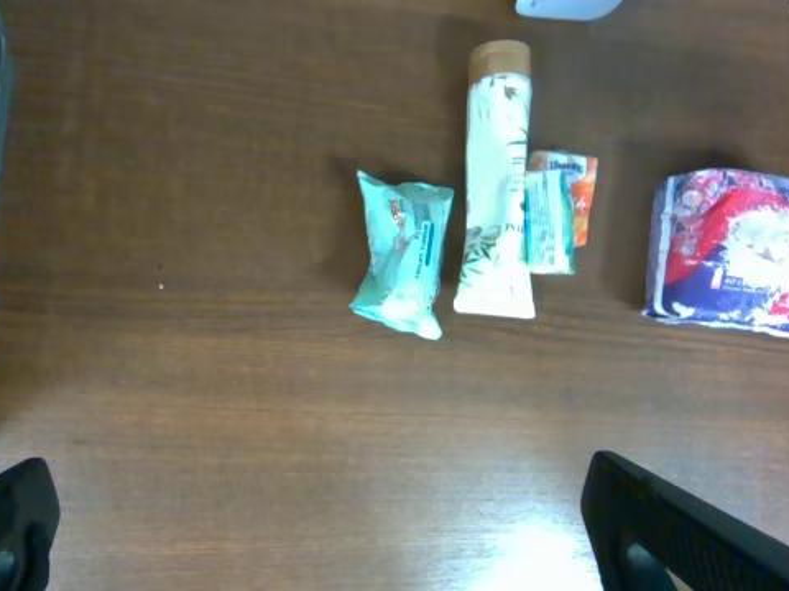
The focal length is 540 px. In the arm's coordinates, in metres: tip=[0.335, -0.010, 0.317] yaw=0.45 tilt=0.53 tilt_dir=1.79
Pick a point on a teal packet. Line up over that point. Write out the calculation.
Teal packet: pixel (408, 207)
Spot straight below the gripper: (266, 362)
Error right in the image ≈ 0.099 m
Error up in the image ≈ 0.116 m
Image right, in the arm's axes = (cos(yaw), sin(yaw)) = (cos(0.45), sin(0.45)) = (0.900, 0.435)
Image up, in the arm's axes = (-sin(yaw), cos(yaw)) = (-0.435, 0.900)
Move = error right · image right + error up · image up = 0.099 · (0.900, 0.435) + 0.116 · (-0.435, 0.900) = (0.039, 0.147) m
Target = tip + move = (0.335, -0.010) + (0.039, 0.147) = (0.374, 0.137) m
Length of the move = √(0.039² + 0.147²) = 0.152 m
Lined up before the move (within 0.02 m)? 0.152 ≥ 0.02, so no
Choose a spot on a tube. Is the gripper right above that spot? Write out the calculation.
Tube: pixel (495, 294)
Spot straight below the gripper: (266, 362)
Error right in the image ≈ 0.169 m
Error up in the image ≈ 0.055 m
Image right, in the arm's axes = (cos(yaw), sin(yaw)) = (cos(0.45), sin(0.45)) = (0.900, 0.435)
Image up, in the arm's axes = (-sin(yaw), cos(yaw)) = (-0.435, 0.900)
Move = error right · image right + error up · image up = 0.169 · (0.900, 0.435) + 0.055 · (-0.435, 0.900) = (0.128, 0.123) m
Target = tip + move = (0.335, -0.010) + (0.128, 0.123) = (0.463, 0.113) m
Length of the move = √(0.128² + 0.123²) = 0.178 m
Lined up (within 0.02 m)? 0.178 ≥ 0.02, so no
